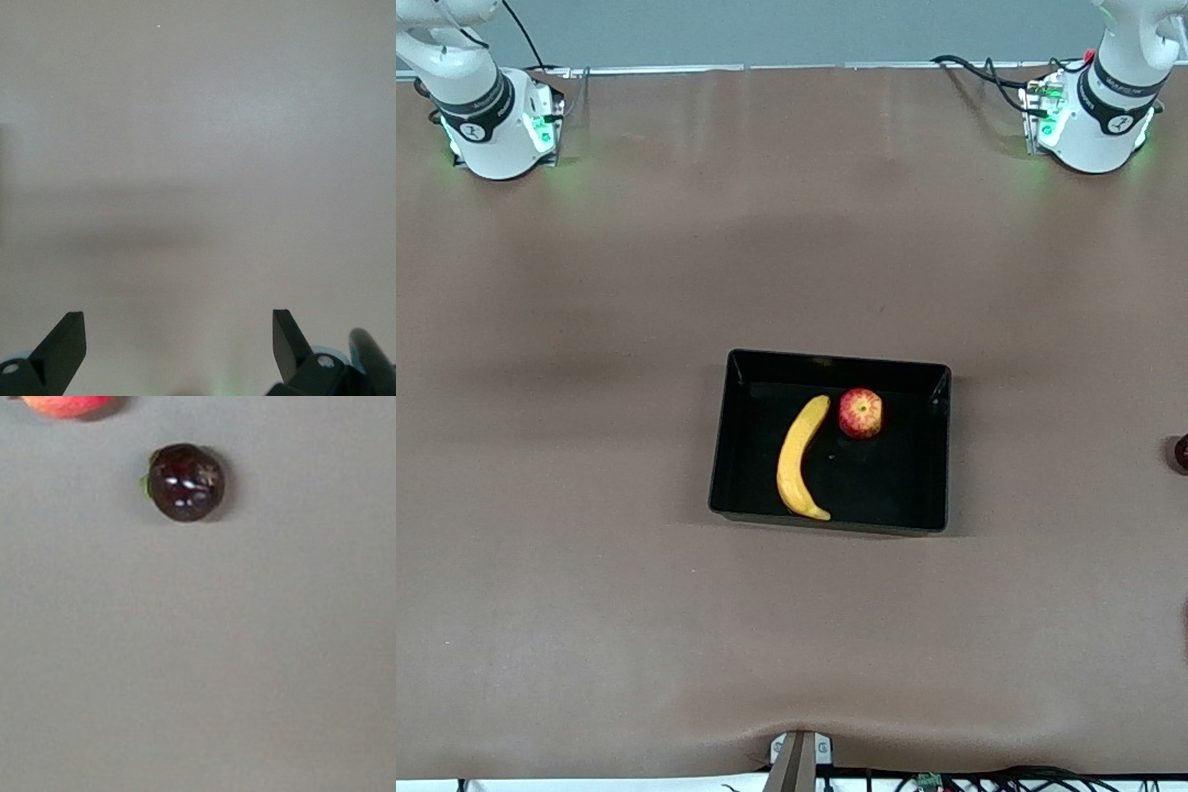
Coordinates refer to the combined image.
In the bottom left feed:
Prompt: How far apart, point to point, are point 134,490 and point 94,780 in centimeters?
Response: 25.9cm

Prompt: distance camera point 116,561
(Unit: centimeters)
Response: 66.1cm

Prompt: point 195,697 further than 130cm from cam
Response: nope

Prompt: Could you estimate how far point 24,762 is from the camera in centimeters?
Response: 71.4cm

Prompt: Please tell me the depth of point 134,490 as seen from the camera. (Unit: centimeters)
Response: 64.6cm

Prompt: Give me the range from the camera to point 16,617. (Unit: centimeters)
Response: 68.8cm

Prompt: From the camera, how far is point 94,780 in centimeters?
Response: 70.5cm

Prompt: Would point 191,648 be more than 36cm from the camera in this shot?
Response: yep

